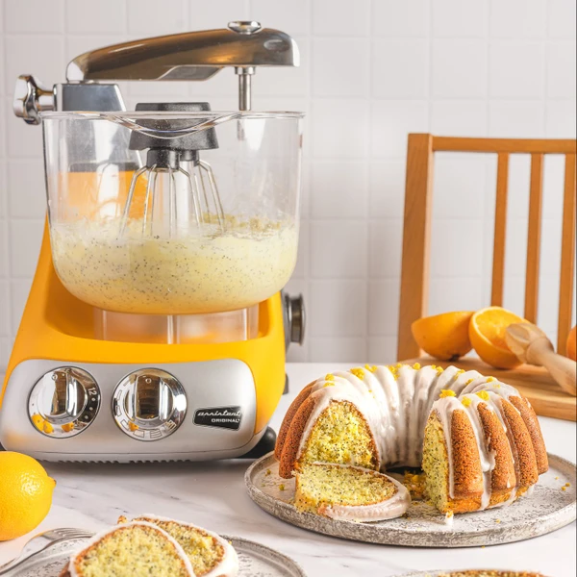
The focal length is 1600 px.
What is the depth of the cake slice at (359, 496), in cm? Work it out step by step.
Opposite edges: (295, 487), (410, 501)
Actual size ≈ 9.6 cm
Size in pixels = √((410 - 295)² + (501 - 487)²) = 116 px
Depth = focal length · actual size / size in pixels = 1600 · 9.6 / 116 = 132.4 cm
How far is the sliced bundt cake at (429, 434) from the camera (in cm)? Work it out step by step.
Opposite edges: (283, 418), (547, 464)
Actual size ≈ 23.0 cm
Size in pixels = √((547 - 283)² + (464 - 418)²) = 268 px
Depth = focal length · actual size / size in pixels = 1600 · 23.0 / 268 = 137.3 cm
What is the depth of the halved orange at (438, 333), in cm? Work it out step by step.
Opposite edges: (412, 336), (469, 336)
Actual size ≈ 6.4 cm
Size in pixels = 469 - 412 = 57 px
Depth = focal length · actual size / size in pixels = 1600 · 6.4 / 57 = 179.6 cm
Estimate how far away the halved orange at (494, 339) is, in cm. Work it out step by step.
Opposite edges: (496, 306), (496, 368)
Actual size ≈ 7.1 cm
Size in pixels = 368 - 306 = 62 px
Depth = focal length · actual size / size in pixels = 1600 · 7.1 / 62 = 183.2 cm
